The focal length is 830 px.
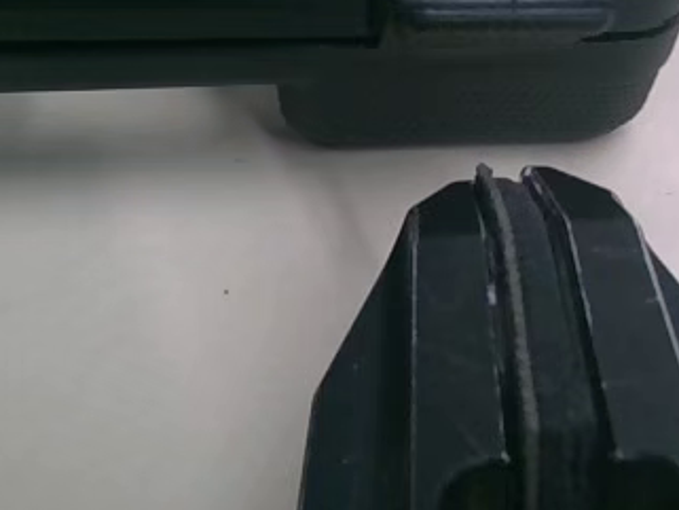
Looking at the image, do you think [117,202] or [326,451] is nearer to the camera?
[326,451]

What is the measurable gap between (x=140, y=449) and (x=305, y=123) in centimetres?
5.1

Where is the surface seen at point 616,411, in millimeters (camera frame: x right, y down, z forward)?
(20, 11, 58)

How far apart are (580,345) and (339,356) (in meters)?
0.019

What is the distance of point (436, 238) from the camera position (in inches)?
2.81

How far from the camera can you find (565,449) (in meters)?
0.057

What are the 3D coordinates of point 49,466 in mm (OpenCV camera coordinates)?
(-36, 26, 112)

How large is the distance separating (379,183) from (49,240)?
0.166ft

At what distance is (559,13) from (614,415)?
0.231 feet

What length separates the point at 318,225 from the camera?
130mm

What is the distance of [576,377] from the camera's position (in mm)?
60

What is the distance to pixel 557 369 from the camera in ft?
0.199

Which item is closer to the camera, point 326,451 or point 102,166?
point 326,451

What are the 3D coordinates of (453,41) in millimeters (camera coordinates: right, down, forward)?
(16, -29, 112)

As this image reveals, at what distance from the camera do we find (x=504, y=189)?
0.078m

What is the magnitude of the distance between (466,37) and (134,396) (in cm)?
6.6

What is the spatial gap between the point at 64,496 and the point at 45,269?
0.113ft

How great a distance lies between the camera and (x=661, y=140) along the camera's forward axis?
0.140 meters

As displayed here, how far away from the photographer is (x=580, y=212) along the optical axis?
73 mm

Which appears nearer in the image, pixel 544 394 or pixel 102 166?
pixel 544 394

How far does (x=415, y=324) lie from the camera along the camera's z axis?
0.064 meters
